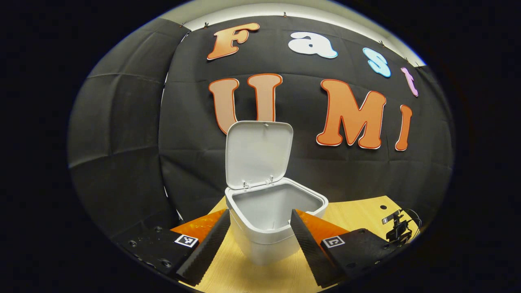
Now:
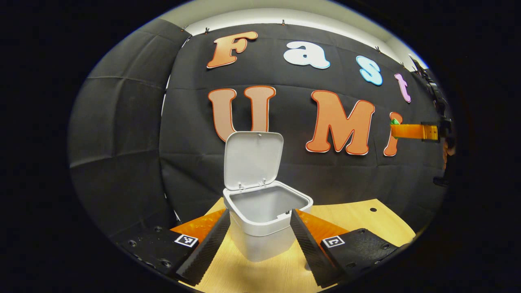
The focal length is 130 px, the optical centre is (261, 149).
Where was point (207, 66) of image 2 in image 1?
[207, 57]
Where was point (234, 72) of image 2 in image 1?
[236, 62]
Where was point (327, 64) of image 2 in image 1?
[334, 54]
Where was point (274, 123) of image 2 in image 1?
[281, 113]
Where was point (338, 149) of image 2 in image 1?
[350, 143]
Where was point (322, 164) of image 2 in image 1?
[334, 158]
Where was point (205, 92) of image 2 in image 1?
[205, 84]
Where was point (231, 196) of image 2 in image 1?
[234, 196]
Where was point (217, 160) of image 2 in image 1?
[220, 156]
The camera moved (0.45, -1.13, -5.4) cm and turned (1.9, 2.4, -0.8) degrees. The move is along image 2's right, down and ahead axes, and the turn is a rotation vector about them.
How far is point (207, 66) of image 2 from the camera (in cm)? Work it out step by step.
Match in image 1: (207, 57)
Lens distortion: too large to triangulate
Estimated depth ≈ 54.4 cm
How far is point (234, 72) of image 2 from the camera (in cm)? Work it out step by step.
Match in image 1: (236, 62)
Lens distortion: too large to triangulate
Estimated depth ≈ 54.2 cm
